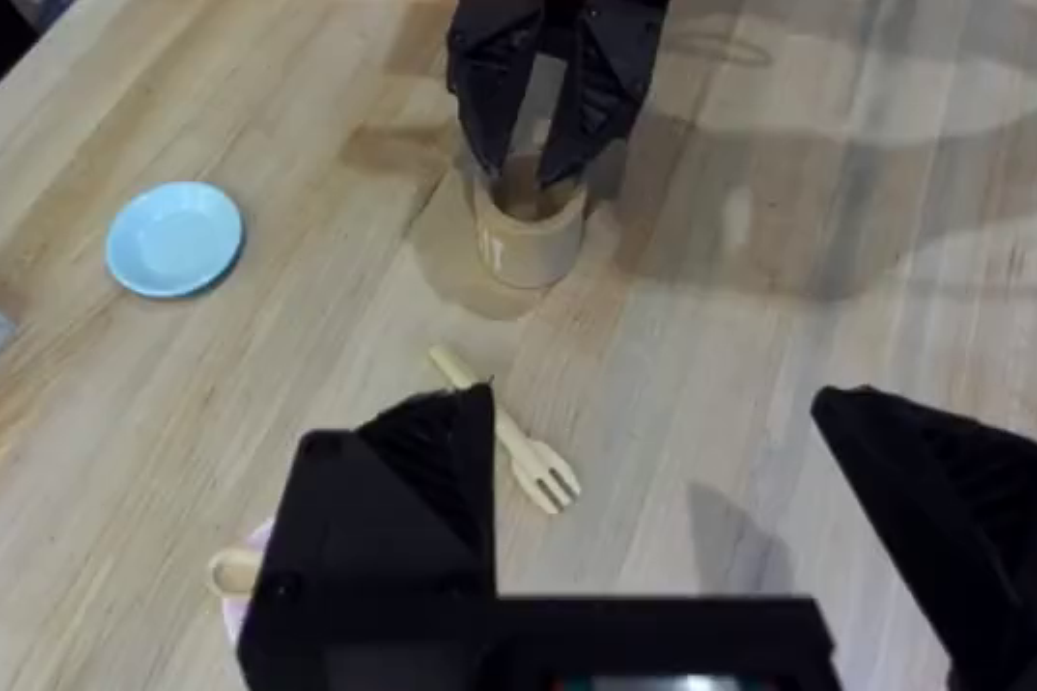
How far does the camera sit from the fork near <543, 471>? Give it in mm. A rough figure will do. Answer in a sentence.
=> By my estimate, the fork near <543, 471> is 360mm from the camera.
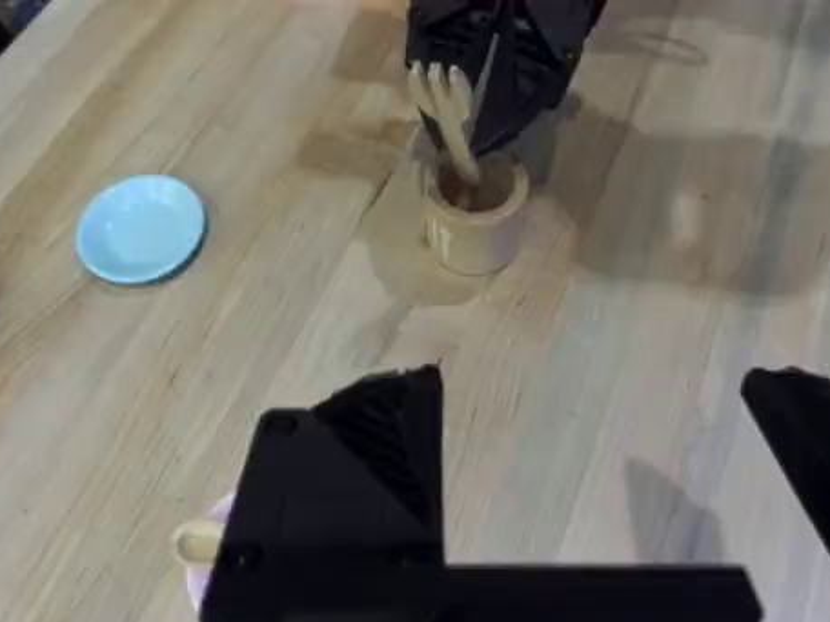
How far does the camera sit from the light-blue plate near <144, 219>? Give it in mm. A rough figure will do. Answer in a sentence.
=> By my estimate, the light-blue plate near <144, 219> is 425mm from the camera.
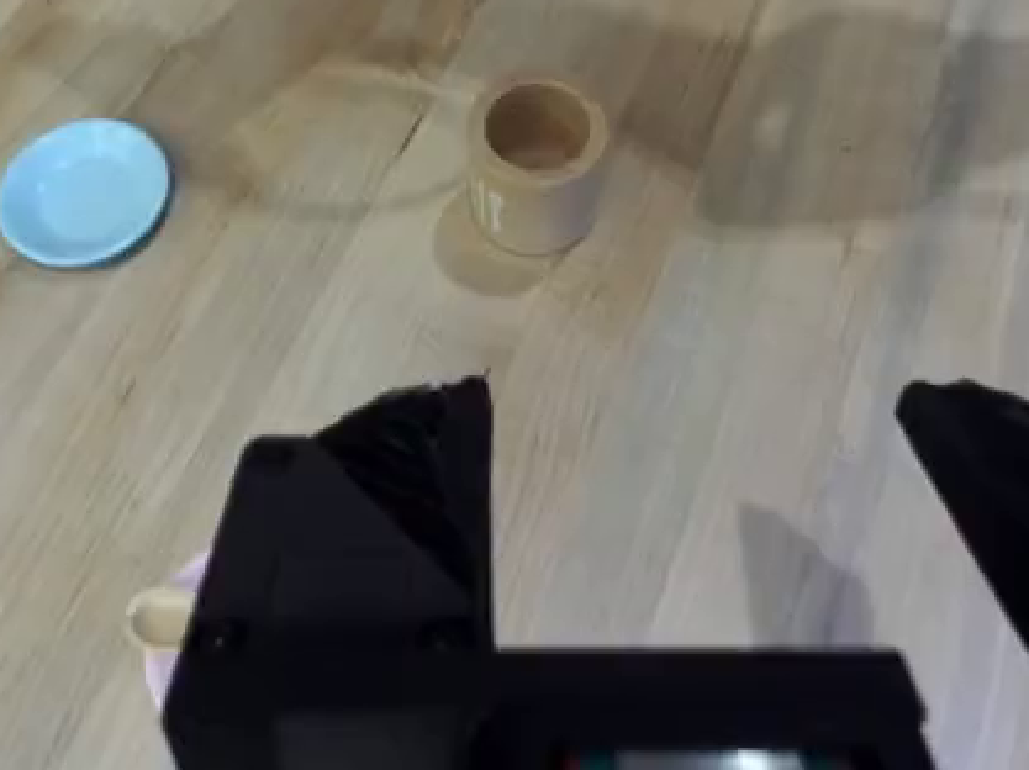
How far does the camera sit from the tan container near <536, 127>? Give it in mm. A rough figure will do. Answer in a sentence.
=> By my estimate, the tan container near <536, 127> is 389mm from the camera.
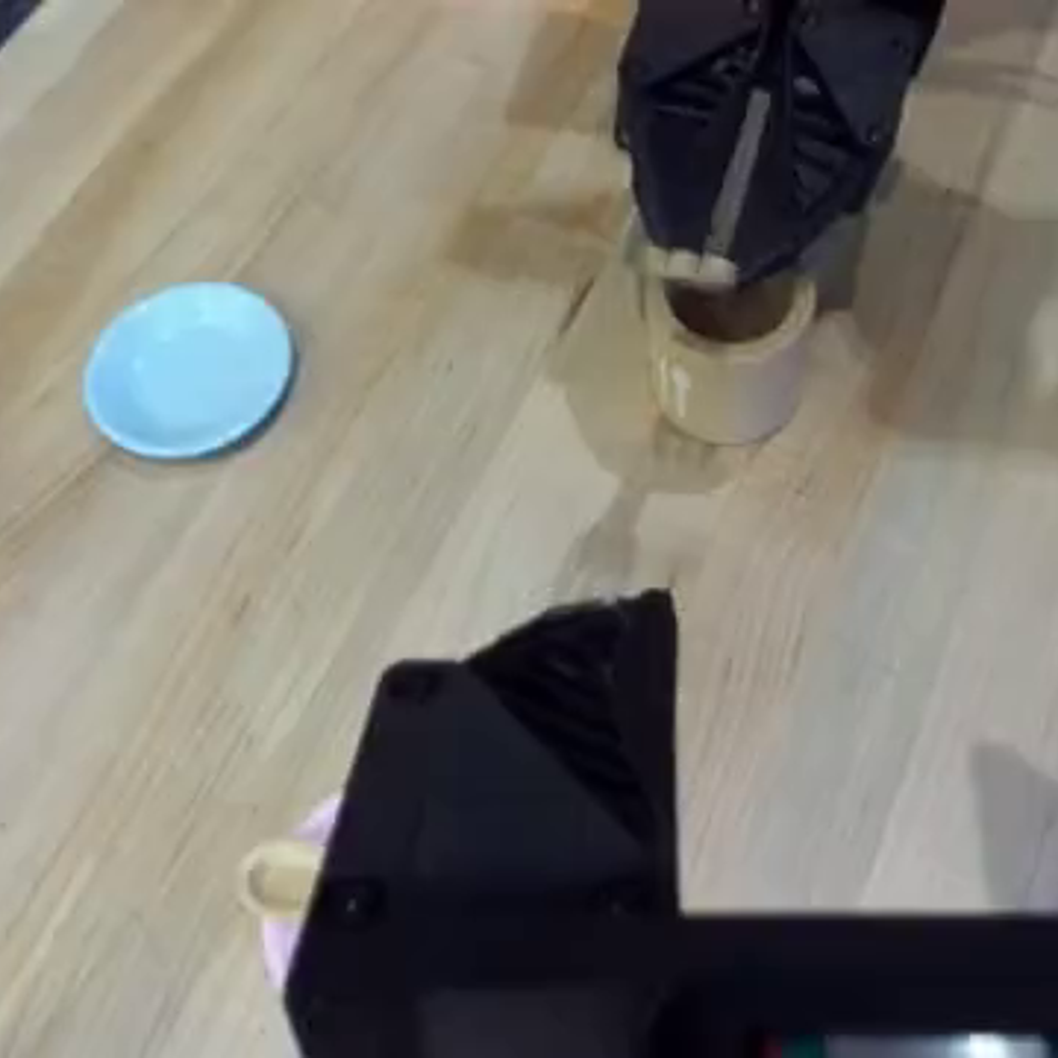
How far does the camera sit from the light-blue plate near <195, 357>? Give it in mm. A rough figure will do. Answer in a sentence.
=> By my estimate, the light-blue plate near <195, 357> is 424mm from the camera.
